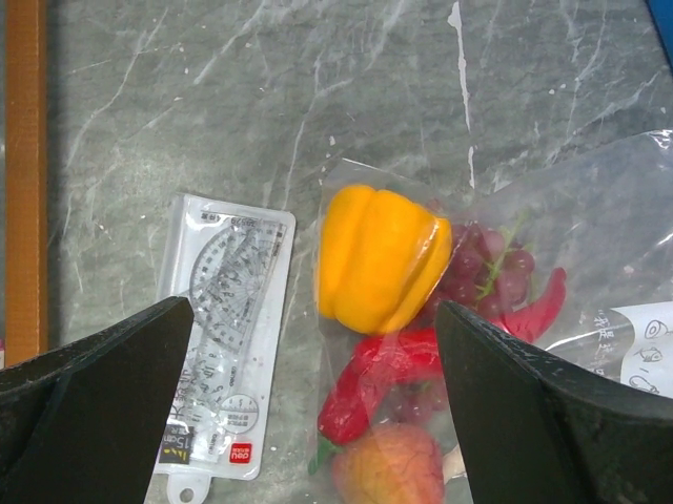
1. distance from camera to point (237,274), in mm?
296 mm.
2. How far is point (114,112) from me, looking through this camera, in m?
0.299 m.
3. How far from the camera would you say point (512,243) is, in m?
0.311 m.
